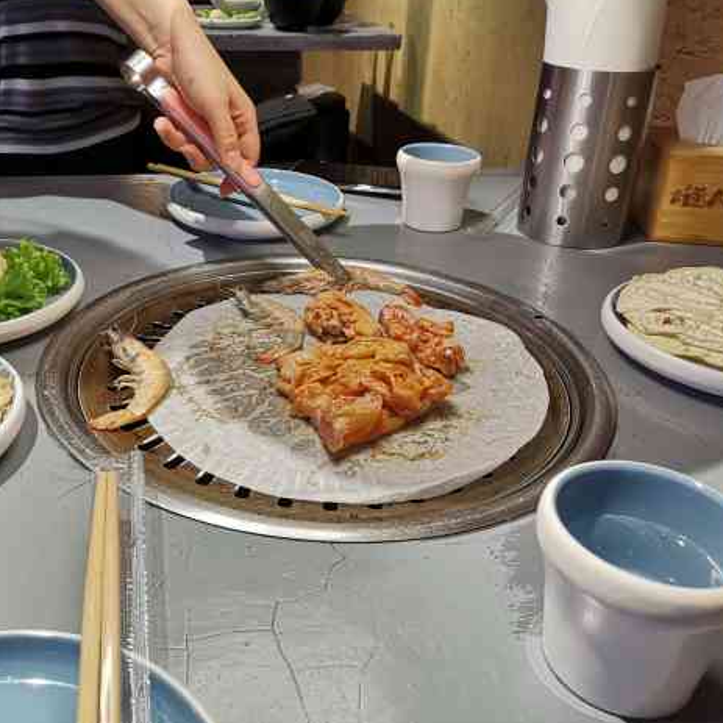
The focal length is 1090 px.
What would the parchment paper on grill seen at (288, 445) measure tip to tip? Somewhere around 8.6 inches.
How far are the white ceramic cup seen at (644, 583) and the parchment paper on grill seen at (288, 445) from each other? Looks like 9.1 inches.
